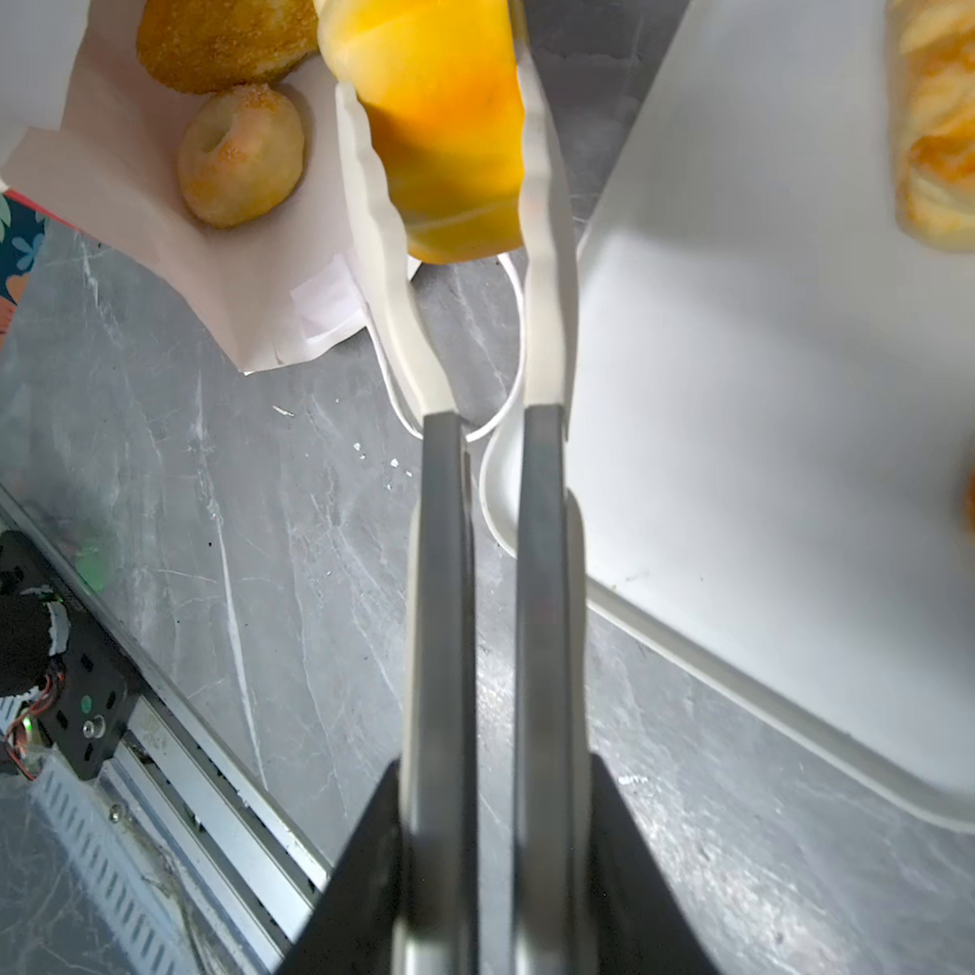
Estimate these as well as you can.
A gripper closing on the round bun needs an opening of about 7.8 centimetres.
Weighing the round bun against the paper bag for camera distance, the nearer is the paper bag.
